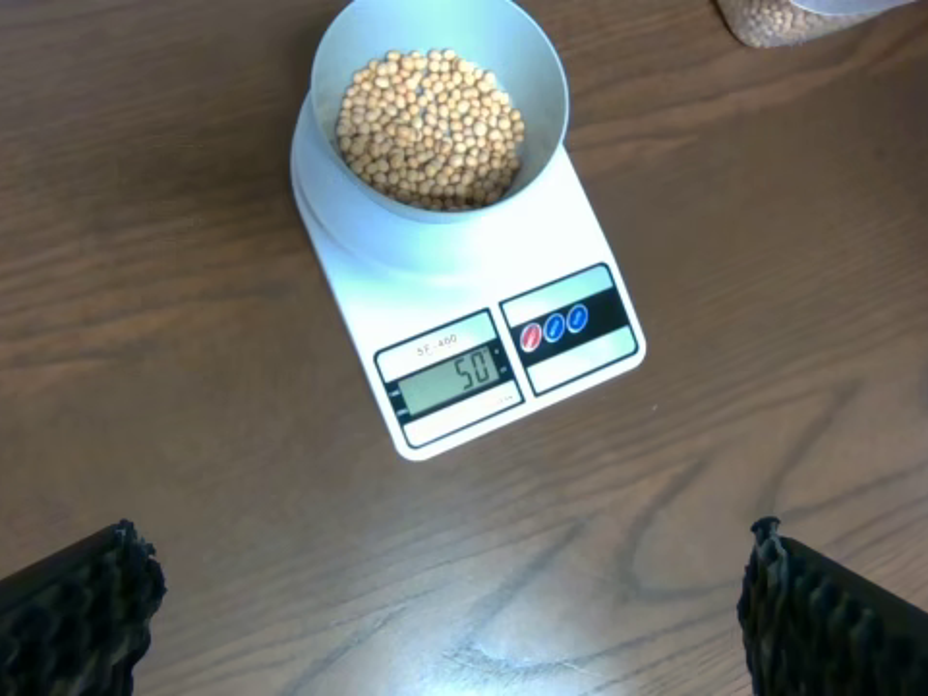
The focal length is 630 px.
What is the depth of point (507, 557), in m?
0.34
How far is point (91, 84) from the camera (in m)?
0.35
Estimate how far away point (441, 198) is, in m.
0.31
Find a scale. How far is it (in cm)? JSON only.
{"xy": [486, 310], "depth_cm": 33.9}
